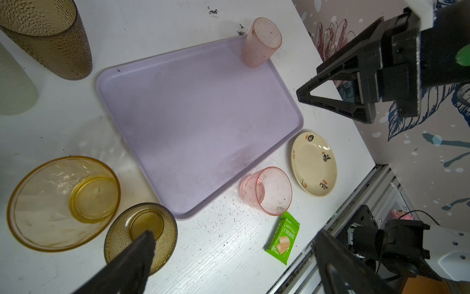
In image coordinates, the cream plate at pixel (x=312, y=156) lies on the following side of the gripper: right.
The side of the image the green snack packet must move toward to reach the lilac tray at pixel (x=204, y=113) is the left.
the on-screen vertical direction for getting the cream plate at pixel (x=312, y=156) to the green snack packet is down
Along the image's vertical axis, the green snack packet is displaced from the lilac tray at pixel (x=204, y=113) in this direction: down.
